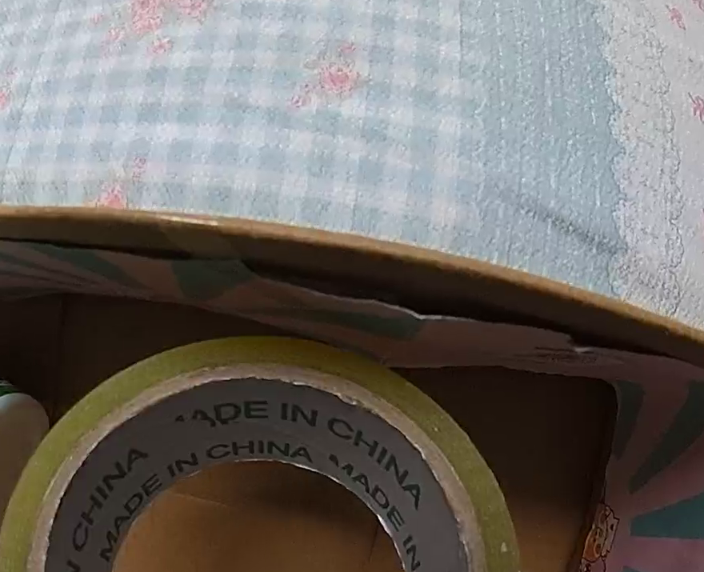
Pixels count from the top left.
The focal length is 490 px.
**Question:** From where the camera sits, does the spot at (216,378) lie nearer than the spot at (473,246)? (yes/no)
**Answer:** Yes.

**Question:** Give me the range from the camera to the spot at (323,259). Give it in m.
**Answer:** Roughly 0.075 meters.

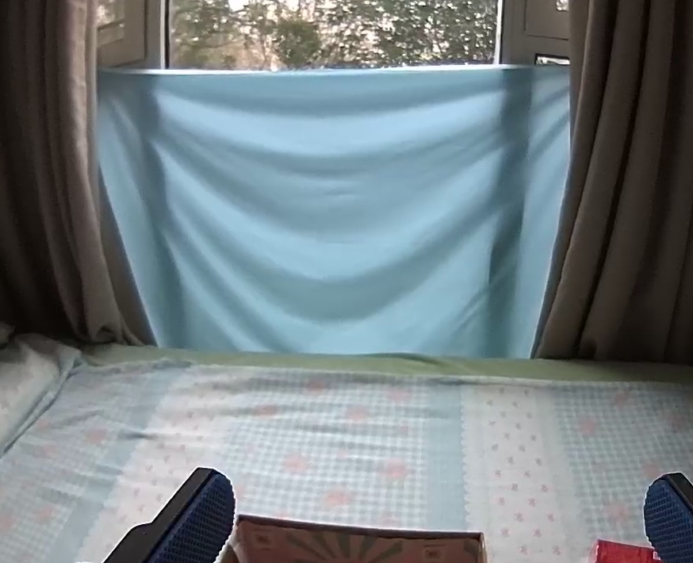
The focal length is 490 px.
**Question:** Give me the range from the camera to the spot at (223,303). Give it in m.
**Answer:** Roughly 1.258 meters.

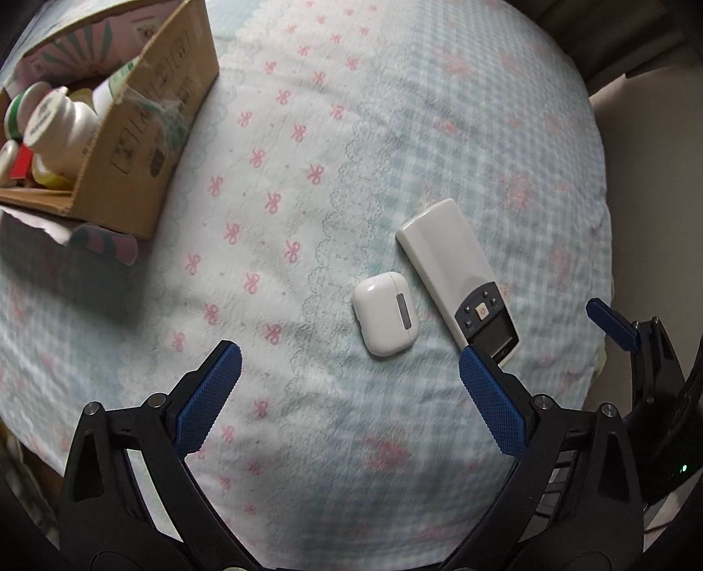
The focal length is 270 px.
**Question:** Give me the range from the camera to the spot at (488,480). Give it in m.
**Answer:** Roughly 0.215 meters.

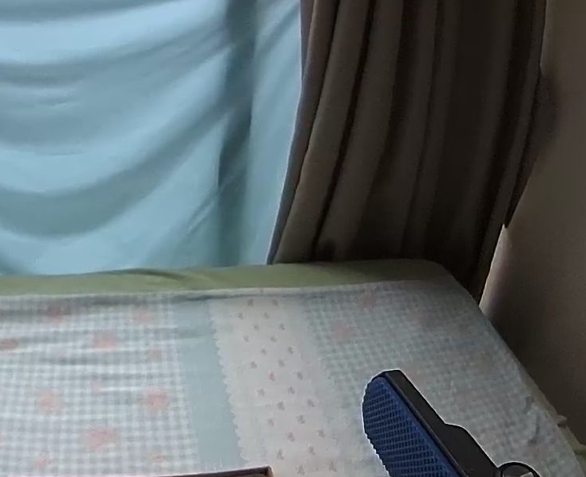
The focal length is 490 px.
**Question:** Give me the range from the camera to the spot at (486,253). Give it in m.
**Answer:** Roughly 1.097 meters.

